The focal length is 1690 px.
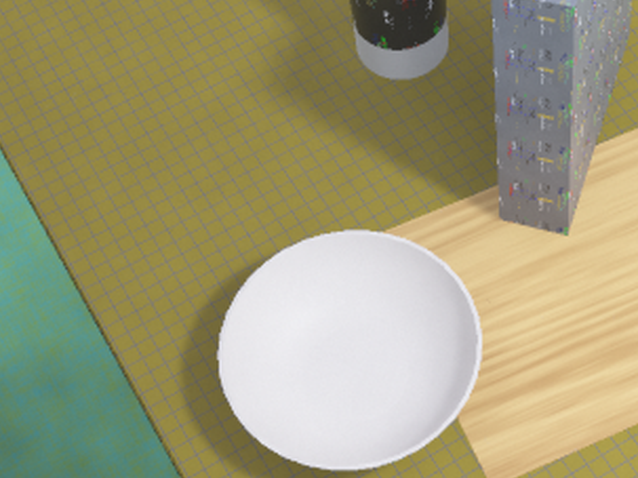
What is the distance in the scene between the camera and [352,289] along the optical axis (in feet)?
4.102

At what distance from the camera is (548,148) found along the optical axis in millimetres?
1172

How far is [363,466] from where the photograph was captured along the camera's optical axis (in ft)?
3.744

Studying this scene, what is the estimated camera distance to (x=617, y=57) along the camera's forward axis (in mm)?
1313

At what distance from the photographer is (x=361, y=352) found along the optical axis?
48.60 inches

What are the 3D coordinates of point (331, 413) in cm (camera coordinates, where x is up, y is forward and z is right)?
(-12.4, 121.3, 0.9)

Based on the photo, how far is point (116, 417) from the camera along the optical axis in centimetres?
201.0

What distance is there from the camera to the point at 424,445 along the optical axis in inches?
45.03

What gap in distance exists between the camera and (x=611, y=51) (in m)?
1.263

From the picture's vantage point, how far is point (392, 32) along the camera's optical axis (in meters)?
1.304
